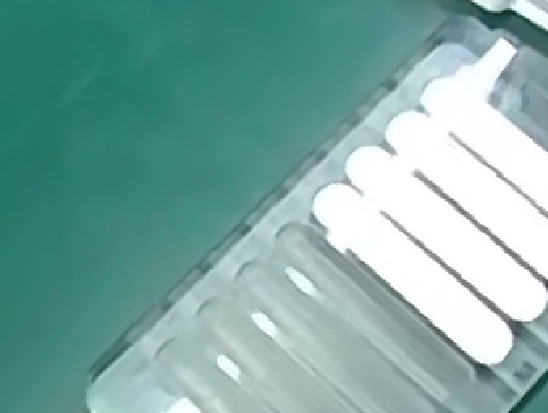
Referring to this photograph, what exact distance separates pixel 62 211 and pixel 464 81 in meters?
0.10

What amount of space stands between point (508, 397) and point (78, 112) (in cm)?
11.5

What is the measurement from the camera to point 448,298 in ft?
0.85

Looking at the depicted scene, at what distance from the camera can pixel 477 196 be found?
268 mm

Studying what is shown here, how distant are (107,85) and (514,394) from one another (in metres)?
0.12

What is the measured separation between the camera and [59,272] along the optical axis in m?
0.27

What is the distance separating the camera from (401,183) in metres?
0.27

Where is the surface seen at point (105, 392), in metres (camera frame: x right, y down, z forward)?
(-0.035, 0.039, 0.253)

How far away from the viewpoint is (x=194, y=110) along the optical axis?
0.919ft

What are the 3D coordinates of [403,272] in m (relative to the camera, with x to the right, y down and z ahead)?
(0.028, 0.014, 0.262)

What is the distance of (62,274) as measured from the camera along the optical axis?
267 millimetres

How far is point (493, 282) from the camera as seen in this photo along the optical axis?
0.26 meters

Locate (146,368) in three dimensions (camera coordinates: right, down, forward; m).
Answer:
(-0.027, 0.034, 0.252)

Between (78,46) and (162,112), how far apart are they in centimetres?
2.7

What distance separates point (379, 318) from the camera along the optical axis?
25.8cm

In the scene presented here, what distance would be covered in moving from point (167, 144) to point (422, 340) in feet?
0.24

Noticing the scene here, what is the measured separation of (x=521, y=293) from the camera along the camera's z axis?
260mm
